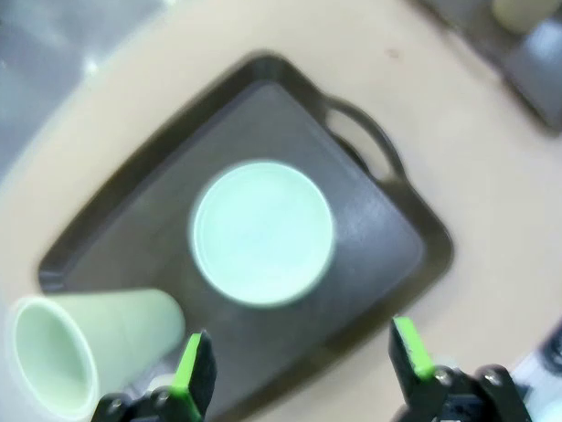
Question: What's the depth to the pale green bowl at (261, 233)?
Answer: 0.276 m

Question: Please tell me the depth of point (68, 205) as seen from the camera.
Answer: 0.356 m

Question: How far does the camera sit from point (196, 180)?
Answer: 0.329 m

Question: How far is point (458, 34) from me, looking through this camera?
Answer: 0.308 m

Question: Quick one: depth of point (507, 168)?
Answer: 0.287 m

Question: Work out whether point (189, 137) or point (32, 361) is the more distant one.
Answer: point (189, 137)

